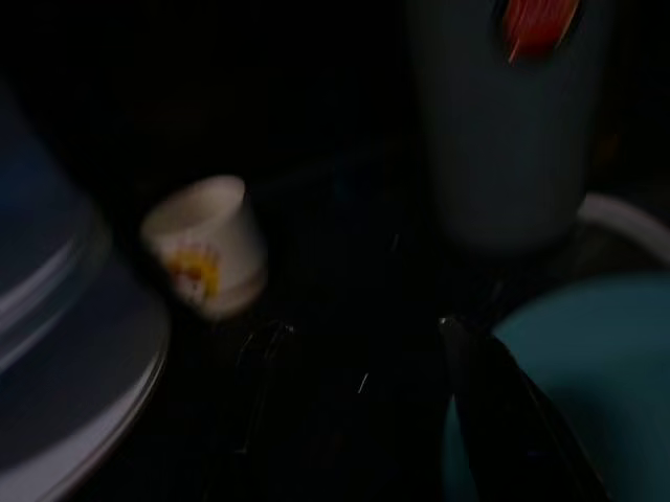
Can you estimate how far pixel (x=445, y=214) is from the small cup at (x=205, y=259)?
[A] 18.2 centimetres [B] 3.8 centimetres [C] 8.4 centimetres
Answer: [A]
What's the distance from my viewpoint to the small cup at (x=205, y=259)?
[A] 30.3 centimetres [B] 104.6 centimetres [C] 16.3 centimetres [D] 56.3 centimetres
Answer: [A]
Range to pixel (x=209, y=295)?
[A] 70.5 centimetres [B] 153.3 centimetres [C] 333.6 centimetres [D] 32.4 centimetres
Answer: [D]
Tell me the distance from the viewpoint to pixel (x=472, y=159).
[A] 44.8 centimetres [B] 27.4 centimetres [C] 16.8 centimetres [D] 73.2 centimetres
Answer: [B]
What's the distance to pixel (x=223, y=182) from the camera position?
[A] 34.7 centimetres [B] 12.3 centimetres [C] 20.7 centimetres
Answer: [A]
Camera distance of pixel (x=479, y=205)?
[A] 63.2 centimetres [B] 29.4 centimetres
Answer: [B]
Which lies at a shorter distance from the camera: pixel (x=445, y=214) or pixel (x=586, y=111)?
[A] pixel (x=586, y=111) [B] pixel (x=445, y=214)
Answer: [A]
What depth would a depth sensor at the camera report for pixel (x=521, y=19)?
[A] 35.8 centimetres [B] 12.8 centimetres [C] 21.4 centimetres [D] 59.7 centimetres
Answer: [C]
